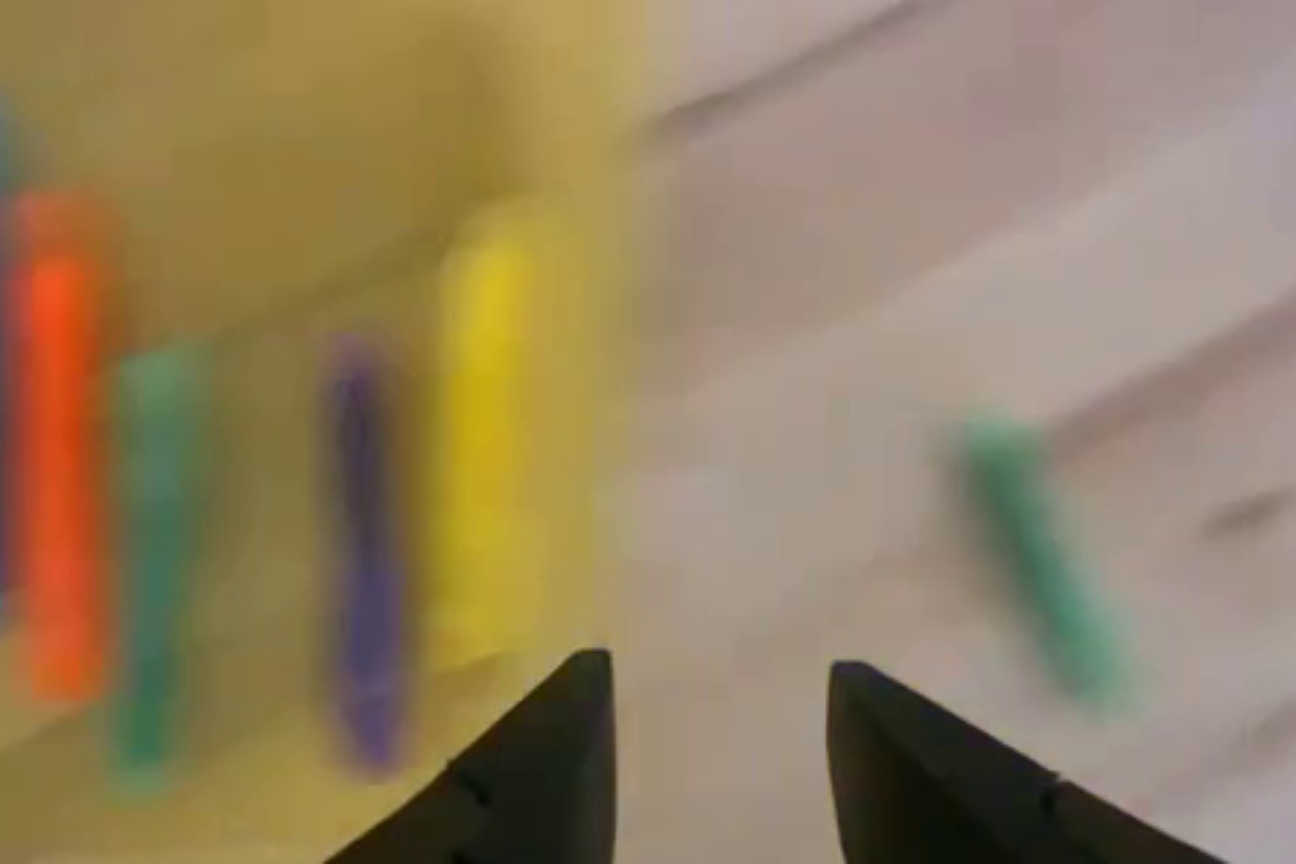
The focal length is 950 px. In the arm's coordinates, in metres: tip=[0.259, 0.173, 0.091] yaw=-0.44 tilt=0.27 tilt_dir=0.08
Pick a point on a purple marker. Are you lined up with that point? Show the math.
Purple marker: at (369, 646)
Spot straight below the gripper: (598, 538)
Error right in the image ≈ -0.047 m
Error up in the image ≈ -0.020 m
Image right, in the arm's axes = (cos(yaw), sin(yaw)) = (cos(-0.44), sin(-0.44)) = (0.905, -0.426)
Image up, in the arm's axes = (-sin(yaw), cos(yaw)) = (0.426, 0.905)
Move = error right × image right + error up × image up = -0.047 × (0.905, -0.426) + (-0.020) × (0.426, 0.905) = (-0.051, 0.002) m
Goal = tip + move = (0.259, 0.173) + (-0.051, 0.002) = (0.208, 0.175) m
Distance to move = √((-0.051)² + 0.002²) = 0.051 m
Lined up (within 0.02 m)? 0.051 ≥ 0.02, so no
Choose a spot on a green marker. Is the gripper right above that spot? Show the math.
Green marker: at (1011, 497)
Spot straight below the gripper: (598, 538)
Error right in the image ≈ 0.094 m
Error up in the image ≈ 0.004 m
Image right, in the arm's axes = (cos(yaw), sin(yaw)) = (cos(-0.44), sin(-0.44)) = (0.905, -0.426)
Image up, in the arm's axes = (-sin(yaw), cos(yaw)) = (0.426, 0.905)
Move = error right × image right + error up × image up = 0.094 × (0.905, -0.426) + 0.004 × (0.426, 0.905) = (0.087, -0.036) m
Goal = tip + move = (0.259, 0.173) + (0.087, -0.036) = (0.346, 0.137) m
Distance to move = √(0.087² + (-0.036)²) = 0.094 m
Lined up (within 0.02 m)? 0.094 ≥ 0.02, so no
